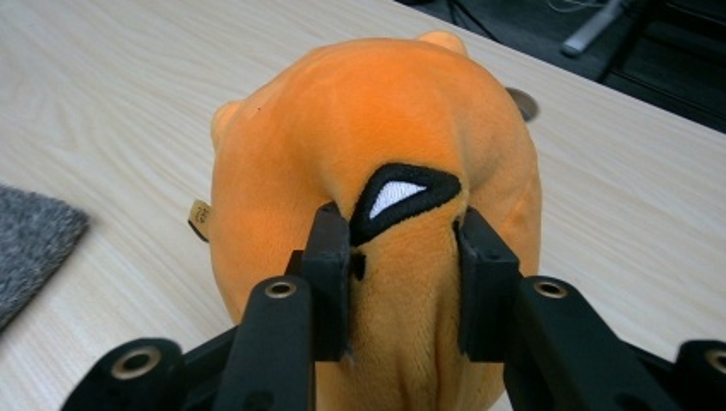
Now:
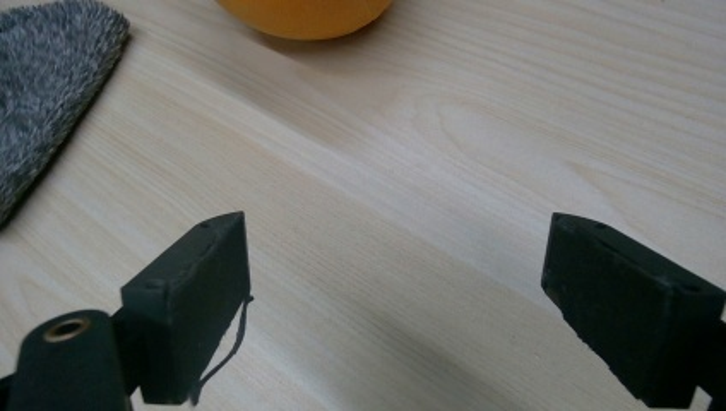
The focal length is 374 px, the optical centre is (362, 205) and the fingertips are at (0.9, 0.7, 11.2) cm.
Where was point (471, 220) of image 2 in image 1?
out of view
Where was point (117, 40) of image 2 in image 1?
[70, 238]
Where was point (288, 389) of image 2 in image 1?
out of view
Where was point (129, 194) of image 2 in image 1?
out of view
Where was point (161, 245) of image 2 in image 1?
out of view
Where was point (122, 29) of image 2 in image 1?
[79, 226]
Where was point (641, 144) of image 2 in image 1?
out of view
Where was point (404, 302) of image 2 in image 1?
out of view
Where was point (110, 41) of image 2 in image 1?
[62, 241]
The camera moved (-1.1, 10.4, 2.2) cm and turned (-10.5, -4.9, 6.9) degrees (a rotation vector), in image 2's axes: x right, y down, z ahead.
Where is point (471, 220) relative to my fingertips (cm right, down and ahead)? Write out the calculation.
Match in image 1: out of view, so can't triangulate
Depth by eye ≈ 17.1 cm
Right of the camera = (x − centre x) × depth ÷ focal length = (471 − 362) × 17.1 ÷ 374 = 5.0 cm
Down from the camera = (y − centre y) × depth ÷ focal length = (220 − 205) × 17.1 ÷ 374 = 0.7 cm
From the fingertips = (right, down, depth) − fingertips = (5.0, 0.7, 17.1) − (0.9, 0.7, 11.2) = (4.1, 0.0, 5.9) cm
Between the fingers? no
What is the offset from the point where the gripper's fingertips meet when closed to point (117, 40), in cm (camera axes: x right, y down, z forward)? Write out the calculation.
Match in image 1: (70, 238)
Lens distortion: small
With the camera's turn undone = (70, 238) rotated by (10.5, 4.9, -6.9) degrees = (122, 200)
Shift in y = 200 − 40 = 160 px
Pixels from centre = 200 − 205 = -5 px
Depth = (focal length × move down − pixels from centre × move ahead) ÷ shift = (374 × 10.4 − (-5) × 2.2) ÷ 160 = (3889.6 − (-11)) ÷ 160 = 3900.6 ÷ 160 = 24.4 cm
Right of the camera ≈ -16.2 cm
Down from the camera ≈ -10.9 cm
From the fingertips = (right, down, depth) − fingertips = (-16.2, -10.9, 24.4) − (0.9, 0.7, 11.2) = (-17.1, -11.6, 13.2) cm
Between the fingers? no
